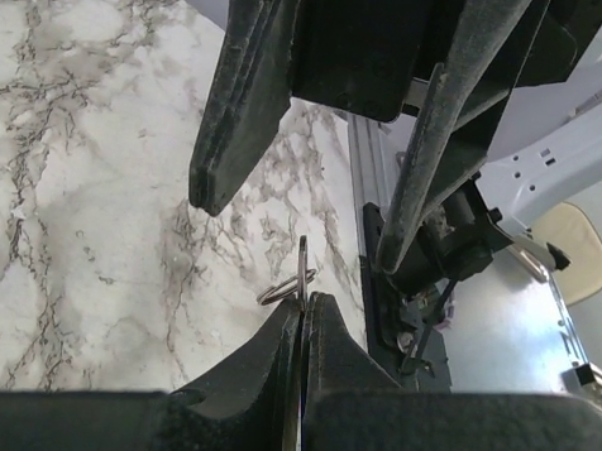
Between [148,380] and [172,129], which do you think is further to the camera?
[172,129]

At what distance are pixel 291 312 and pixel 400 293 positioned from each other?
43.2cm

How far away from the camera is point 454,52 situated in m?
0.115

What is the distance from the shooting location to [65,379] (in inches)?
10.93

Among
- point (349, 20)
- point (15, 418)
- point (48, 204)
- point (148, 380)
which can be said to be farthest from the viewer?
point (48, 204)

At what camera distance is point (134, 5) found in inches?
20.47

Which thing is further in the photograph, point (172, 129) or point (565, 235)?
point (565, 235)

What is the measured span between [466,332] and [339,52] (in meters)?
0.530

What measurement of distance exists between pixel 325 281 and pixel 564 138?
0.832 feet

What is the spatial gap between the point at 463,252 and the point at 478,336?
0.719 ft

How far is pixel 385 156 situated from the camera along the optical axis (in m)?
0.740

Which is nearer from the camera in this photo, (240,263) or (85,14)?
(240,263)

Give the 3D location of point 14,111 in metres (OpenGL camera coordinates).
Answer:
(-0.197, 0.078, -0.353)

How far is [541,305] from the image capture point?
2.835 ft

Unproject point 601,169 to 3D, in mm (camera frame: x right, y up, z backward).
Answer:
(255, 47, -406)

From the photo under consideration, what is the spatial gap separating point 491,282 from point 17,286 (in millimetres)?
662

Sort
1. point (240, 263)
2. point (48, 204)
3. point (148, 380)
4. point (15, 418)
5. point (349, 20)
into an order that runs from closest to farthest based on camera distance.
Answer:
point (15, 418) < point (349, 20) < point (148, 380) < point (48, 204) < point (240, 263)

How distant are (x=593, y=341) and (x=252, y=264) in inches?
87.66

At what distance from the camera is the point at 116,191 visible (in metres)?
0.375

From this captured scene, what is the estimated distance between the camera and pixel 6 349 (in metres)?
0.268

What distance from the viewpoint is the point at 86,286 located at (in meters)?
0.317

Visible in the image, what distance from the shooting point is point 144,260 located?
356mm

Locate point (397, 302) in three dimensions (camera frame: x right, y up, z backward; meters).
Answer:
(0.105, -0.084, -0.530)
